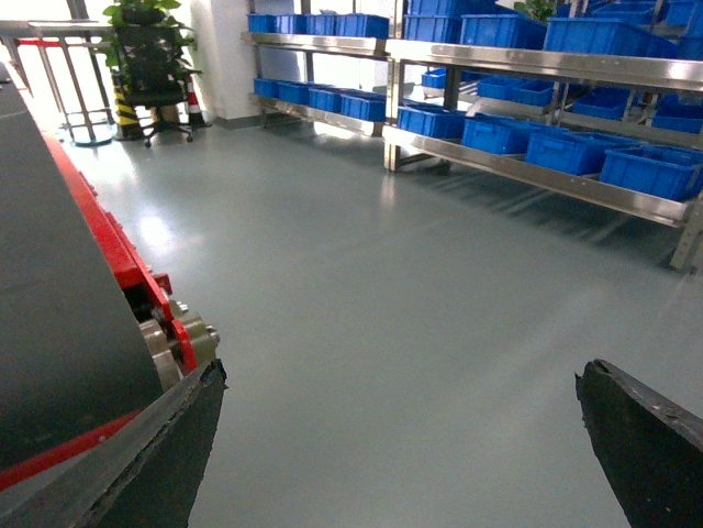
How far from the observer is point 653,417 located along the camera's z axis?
0.267ft

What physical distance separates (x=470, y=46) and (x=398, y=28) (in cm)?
67.8

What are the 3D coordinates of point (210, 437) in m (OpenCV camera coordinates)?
(-0.033, 0.037, 0.098)

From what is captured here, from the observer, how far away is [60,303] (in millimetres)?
491

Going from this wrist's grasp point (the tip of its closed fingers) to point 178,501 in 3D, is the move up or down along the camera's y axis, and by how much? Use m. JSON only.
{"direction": "down", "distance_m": 0.019}

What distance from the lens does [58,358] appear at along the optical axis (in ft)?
1.38

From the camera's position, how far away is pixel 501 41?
90.08 inches

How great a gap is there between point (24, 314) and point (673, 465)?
1.887 ft

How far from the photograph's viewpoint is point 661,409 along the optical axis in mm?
88

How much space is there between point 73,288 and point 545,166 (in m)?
2.32

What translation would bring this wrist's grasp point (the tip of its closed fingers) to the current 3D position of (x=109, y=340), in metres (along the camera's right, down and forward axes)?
(-0.261, 0.045, 0.344)

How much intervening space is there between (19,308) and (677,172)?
7.523 feet

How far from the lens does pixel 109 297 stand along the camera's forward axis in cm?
50.3

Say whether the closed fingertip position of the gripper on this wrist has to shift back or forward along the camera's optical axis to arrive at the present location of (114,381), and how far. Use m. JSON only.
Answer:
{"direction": "forward", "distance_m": 0.326}

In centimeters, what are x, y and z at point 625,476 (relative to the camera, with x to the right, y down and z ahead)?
(5.3, 4.0, 8.6)

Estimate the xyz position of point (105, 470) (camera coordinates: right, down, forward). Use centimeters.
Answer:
(-3.9, 3.1, 6.8)

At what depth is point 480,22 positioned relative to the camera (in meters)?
2.37

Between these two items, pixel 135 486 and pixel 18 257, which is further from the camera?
pixel 18 257

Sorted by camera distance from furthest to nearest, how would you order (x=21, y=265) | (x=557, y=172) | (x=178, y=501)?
(x=557, y=172) > (x=21, y=265) > (x=178, y=501)

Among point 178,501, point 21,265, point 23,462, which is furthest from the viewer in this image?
point 21,265

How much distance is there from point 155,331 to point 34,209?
0.44 meters

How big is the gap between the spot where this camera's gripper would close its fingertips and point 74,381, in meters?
0.42

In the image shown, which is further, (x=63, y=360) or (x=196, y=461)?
(x=63, y=360)

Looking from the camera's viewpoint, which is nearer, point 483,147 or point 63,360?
point 63,360

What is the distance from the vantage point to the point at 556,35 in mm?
2127

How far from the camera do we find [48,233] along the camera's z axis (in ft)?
2.11
